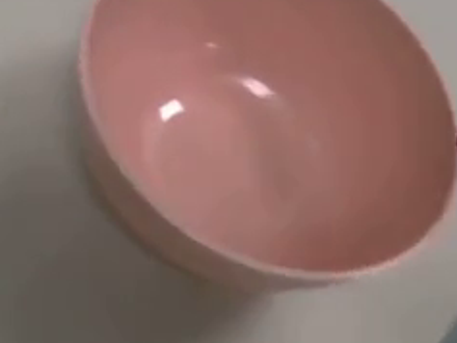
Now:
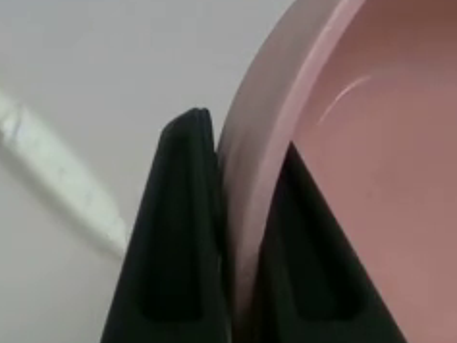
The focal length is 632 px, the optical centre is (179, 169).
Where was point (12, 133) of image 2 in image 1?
out of view
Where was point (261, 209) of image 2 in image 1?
moved
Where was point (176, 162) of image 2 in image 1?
on the gripper
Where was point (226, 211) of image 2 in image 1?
on the gripper
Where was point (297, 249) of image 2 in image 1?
on the gripper
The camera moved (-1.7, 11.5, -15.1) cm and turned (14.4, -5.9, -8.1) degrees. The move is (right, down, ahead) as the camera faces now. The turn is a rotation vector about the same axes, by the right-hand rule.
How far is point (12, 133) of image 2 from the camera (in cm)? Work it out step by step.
Same point in image 1: out of view, so can't triangulate
Depth by eye ≈ 35.1 cm
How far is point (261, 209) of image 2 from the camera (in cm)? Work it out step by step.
Same point in image 1: it moved, so can't triangulate
Depth by eye ≈ 8.5 cm
